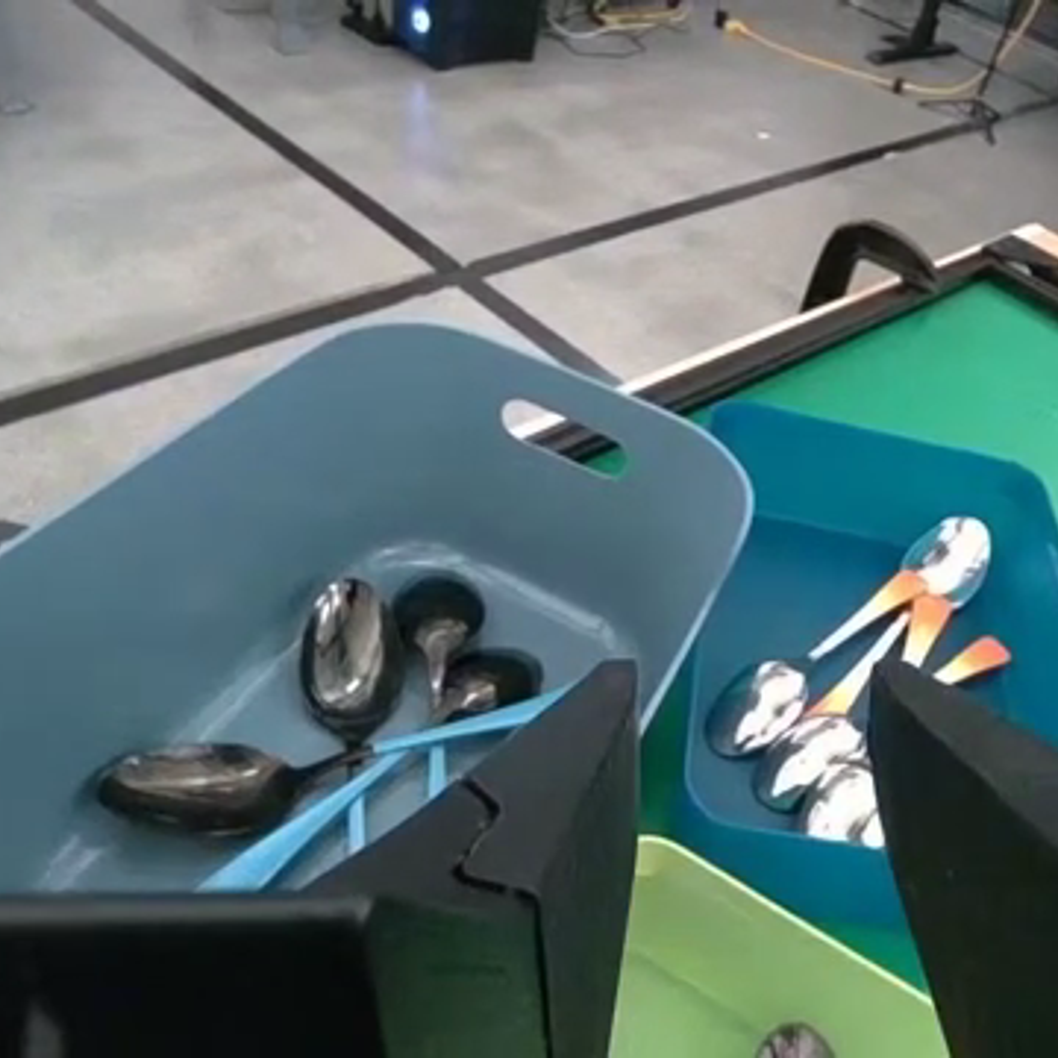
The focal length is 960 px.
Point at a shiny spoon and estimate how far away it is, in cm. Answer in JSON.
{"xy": [439, 606], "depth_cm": 41.5}
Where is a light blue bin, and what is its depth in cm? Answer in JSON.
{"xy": [107, 645], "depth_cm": 31.2}
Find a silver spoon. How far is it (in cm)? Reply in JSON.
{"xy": [759, 703], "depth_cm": 43.2}
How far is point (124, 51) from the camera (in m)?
2.581
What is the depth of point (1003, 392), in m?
0.706
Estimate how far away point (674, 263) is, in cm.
238.2
